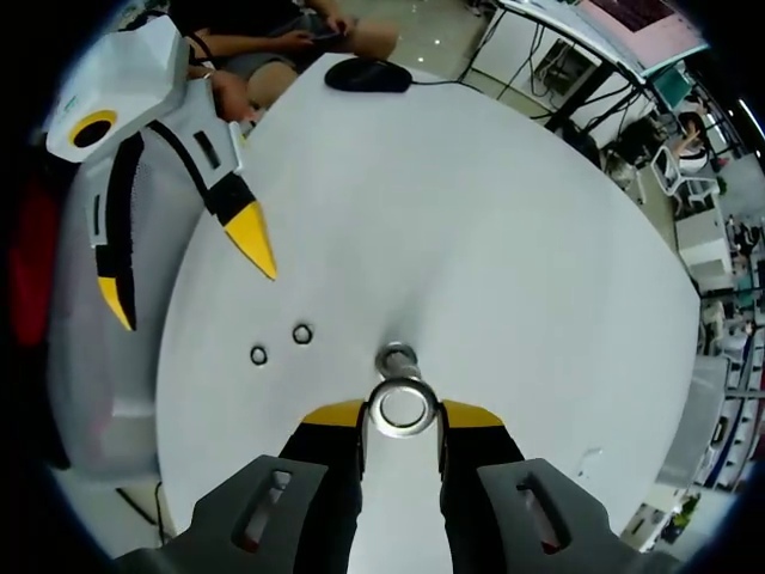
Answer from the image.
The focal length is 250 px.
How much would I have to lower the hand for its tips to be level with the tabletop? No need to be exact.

3 inches.

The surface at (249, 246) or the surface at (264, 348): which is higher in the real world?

The surface at (249, 246).

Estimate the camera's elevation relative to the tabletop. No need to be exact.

9 inches.

